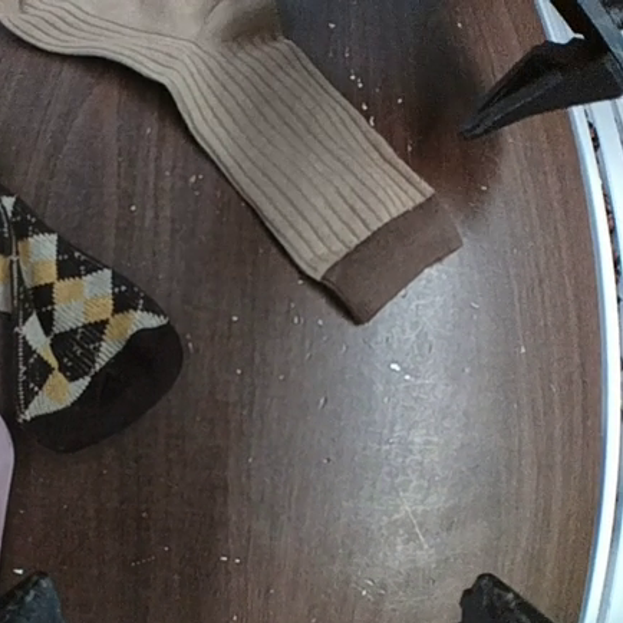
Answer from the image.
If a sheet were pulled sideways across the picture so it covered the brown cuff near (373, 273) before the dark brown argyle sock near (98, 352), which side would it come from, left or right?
right
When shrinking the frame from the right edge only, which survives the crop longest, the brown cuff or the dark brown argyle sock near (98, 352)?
the dark brown argyle sock
